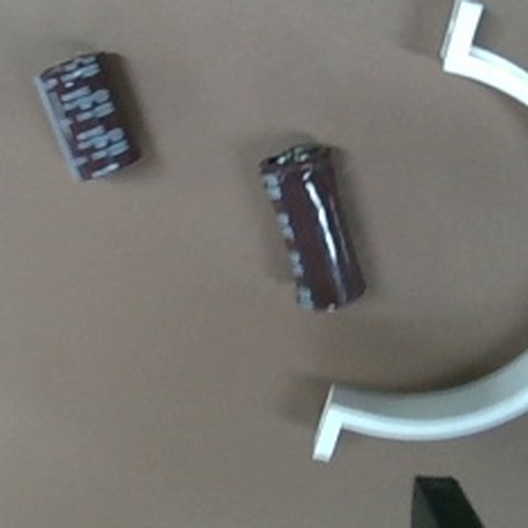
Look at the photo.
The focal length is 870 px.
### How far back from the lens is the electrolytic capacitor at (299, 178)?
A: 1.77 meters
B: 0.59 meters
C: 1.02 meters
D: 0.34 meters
D

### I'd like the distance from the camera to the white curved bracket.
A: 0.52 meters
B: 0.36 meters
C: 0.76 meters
B

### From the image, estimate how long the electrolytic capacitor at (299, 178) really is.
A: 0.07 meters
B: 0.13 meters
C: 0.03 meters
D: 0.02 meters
A

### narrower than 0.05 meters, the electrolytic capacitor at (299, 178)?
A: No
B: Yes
B

